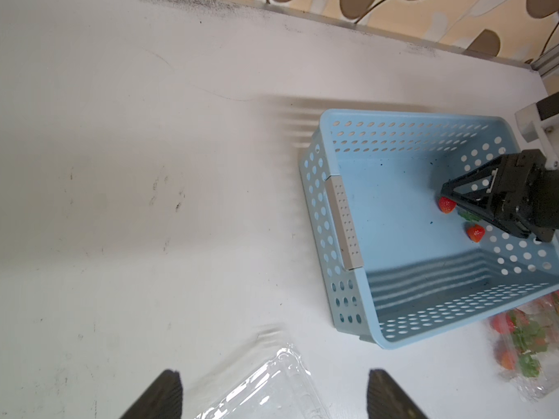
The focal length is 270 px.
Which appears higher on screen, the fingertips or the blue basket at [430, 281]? The blue basket at [430, 281] is higher in the image.
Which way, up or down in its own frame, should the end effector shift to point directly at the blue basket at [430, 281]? It's down.
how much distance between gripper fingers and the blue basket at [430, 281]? It's 32.6 centimetres.
